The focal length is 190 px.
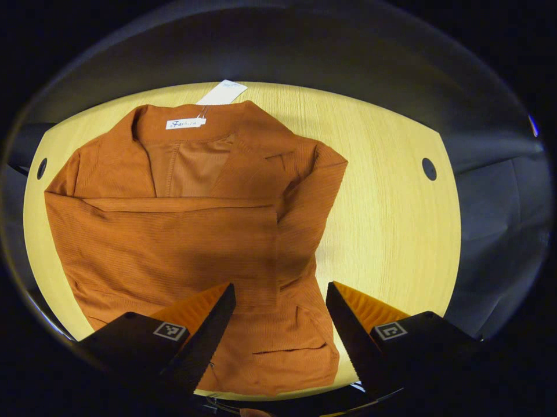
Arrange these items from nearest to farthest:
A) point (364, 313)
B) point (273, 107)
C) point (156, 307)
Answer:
point (364, 313), point (156, 307), point (273, 107)

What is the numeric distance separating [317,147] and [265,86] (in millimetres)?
157

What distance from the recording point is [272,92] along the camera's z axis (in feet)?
0.812

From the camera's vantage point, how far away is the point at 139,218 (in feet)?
0.639

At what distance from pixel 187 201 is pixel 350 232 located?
21.9 cm

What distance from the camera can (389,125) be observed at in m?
0.286

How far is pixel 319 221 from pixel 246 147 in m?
0.138

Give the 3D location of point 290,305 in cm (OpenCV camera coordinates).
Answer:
(1.5, 14.2, 20.9)

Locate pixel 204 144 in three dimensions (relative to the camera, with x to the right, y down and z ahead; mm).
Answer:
(-99, -97, 220)

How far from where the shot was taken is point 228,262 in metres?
0.200

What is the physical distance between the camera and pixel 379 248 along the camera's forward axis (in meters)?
0.249

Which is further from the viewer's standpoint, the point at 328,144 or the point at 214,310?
the point at 328,144

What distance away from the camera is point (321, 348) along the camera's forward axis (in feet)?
0.684

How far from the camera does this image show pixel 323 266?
8.98 inches

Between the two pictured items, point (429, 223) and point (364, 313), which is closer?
point (364, 313)

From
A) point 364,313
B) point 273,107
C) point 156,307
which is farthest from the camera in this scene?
point 273,107

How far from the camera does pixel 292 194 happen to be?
22.7 centimetres

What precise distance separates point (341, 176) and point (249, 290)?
0.201 m

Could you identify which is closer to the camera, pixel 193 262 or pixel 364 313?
pixel 364 313

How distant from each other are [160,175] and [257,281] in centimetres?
19.8

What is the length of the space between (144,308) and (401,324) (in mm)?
292

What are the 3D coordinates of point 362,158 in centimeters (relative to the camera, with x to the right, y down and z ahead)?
(12.9, -8.8, 25.8)

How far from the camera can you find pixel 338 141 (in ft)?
0.831
